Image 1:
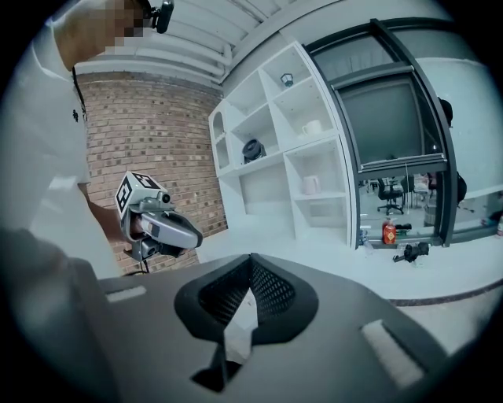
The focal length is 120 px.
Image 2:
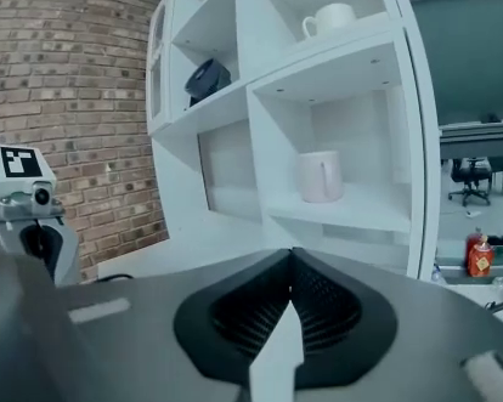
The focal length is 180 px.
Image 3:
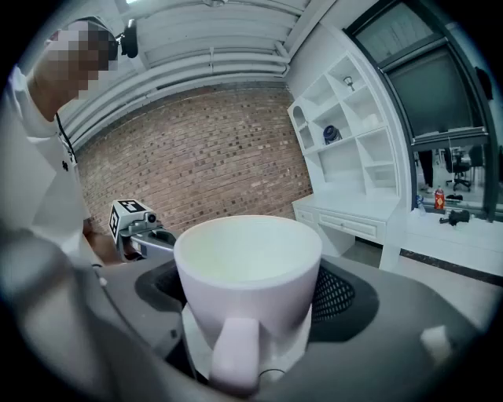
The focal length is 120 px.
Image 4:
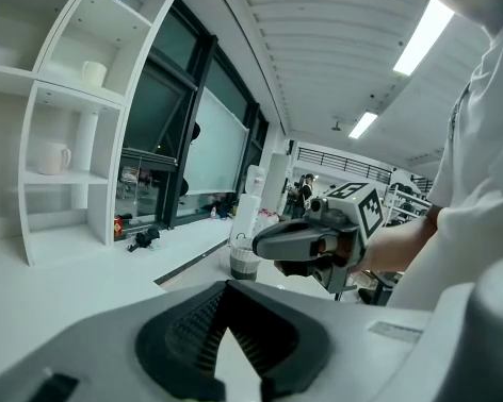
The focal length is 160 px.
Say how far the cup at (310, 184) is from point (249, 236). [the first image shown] 557 mm
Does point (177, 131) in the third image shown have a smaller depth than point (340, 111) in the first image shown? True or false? false
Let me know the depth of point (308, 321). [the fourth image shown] 55 mm
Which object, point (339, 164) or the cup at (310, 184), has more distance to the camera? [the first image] point (339, 164)
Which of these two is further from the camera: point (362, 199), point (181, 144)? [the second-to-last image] point (181, 144)
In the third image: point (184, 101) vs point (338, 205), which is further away point (184, 101)
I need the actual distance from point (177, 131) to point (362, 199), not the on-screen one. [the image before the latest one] 1959 mm
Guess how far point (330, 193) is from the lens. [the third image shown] 1212 mm
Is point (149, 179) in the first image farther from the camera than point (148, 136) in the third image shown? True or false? false
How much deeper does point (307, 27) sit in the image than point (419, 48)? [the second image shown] 124 mm
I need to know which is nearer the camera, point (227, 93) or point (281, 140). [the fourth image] point (227, 93)
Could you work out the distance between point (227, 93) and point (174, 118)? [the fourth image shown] 1123 mm
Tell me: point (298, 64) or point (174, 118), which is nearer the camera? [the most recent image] point (174, 118)
